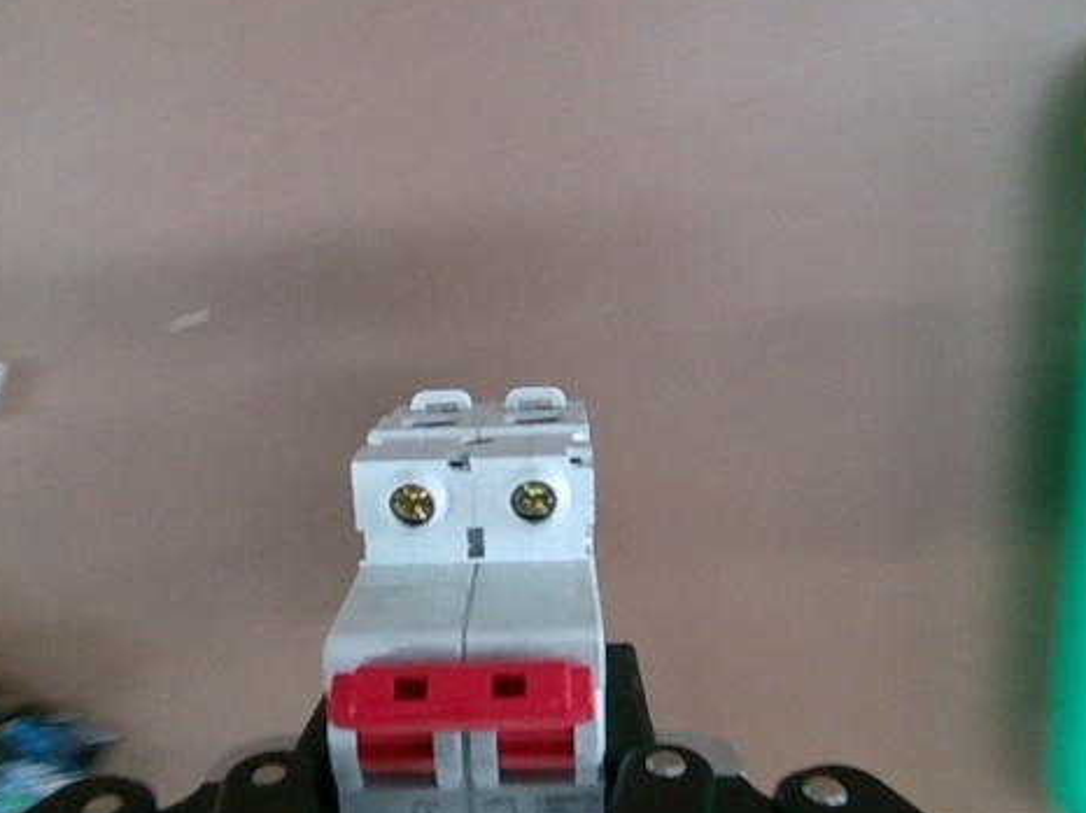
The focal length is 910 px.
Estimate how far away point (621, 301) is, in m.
0.281
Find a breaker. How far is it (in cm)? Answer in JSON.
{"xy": [467, 637], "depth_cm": 11.9}
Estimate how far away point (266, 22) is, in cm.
27.0
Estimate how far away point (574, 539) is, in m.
0.137
